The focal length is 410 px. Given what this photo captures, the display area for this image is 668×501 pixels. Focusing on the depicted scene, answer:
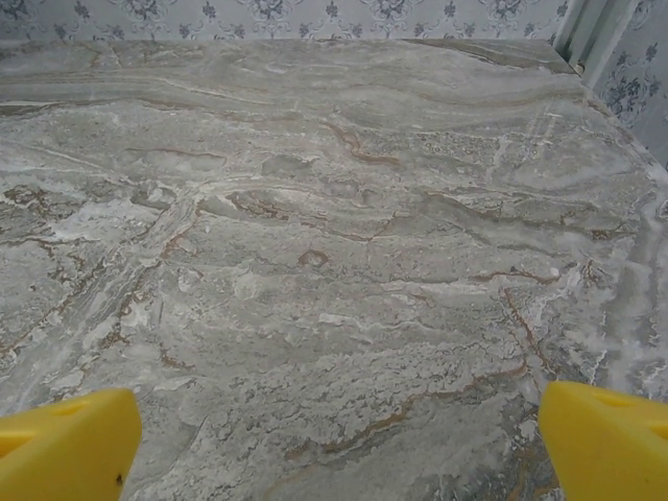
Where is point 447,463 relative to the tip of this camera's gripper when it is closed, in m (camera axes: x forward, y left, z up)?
(0.056, -0.040, -0.043)

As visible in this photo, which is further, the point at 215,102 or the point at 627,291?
the point at 215,102

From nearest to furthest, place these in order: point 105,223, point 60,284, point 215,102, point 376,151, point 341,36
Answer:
point 60,284
point 105,223
point 376,151
point 215,102
point 341,36

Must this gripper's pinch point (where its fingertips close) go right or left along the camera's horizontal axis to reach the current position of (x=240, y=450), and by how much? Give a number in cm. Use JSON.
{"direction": "left", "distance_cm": 3.6}

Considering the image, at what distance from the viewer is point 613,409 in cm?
7.5

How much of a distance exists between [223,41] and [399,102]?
0.181 metres

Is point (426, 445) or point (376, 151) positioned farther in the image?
point (376, 151)

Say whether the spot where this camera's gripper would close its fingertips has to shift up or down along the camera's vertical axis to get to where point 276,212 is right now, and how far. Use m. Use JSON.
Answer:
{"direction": "up", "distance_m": 0.057}

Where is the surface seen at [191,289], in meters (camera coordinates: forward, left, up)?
(0.196, 0.069, -0.019)

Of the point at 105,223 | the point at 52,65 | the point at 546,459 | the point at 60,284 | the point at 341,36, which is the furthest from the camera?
the point at 341,36

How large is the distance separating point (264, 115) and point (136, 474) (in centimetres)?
23.4

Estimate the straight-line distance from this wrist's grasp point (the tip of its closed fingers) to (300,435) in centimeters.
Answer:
7.2

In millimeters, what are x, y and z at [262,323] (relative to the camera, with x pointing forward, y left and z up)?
(185, 33, -33)

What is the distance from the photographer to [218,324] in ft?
0.605

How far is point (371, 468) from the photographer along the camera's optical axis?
148mm

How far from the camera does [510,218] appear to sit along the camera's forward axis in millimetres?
232

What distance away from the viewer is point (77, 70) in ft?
1.085

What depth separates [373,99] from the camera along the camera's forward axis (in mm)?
312

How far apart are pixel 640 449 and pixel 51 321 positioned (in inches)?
8.38

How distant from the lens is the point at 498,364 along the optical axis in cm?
17.5

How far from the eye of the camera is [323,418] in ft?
0.521

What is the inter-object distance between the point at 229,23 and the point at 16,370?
0.351 m

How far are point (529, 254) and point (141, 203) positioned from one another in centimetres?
21.7

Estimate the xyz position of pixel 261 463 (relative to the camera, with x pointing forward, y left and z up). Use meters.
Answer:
(0.148, 0.027, -0.078)

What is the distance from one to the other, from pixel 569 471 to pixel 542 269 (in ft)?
0.466

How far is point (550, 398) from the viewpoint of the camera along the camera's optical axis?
9.0 centimetres
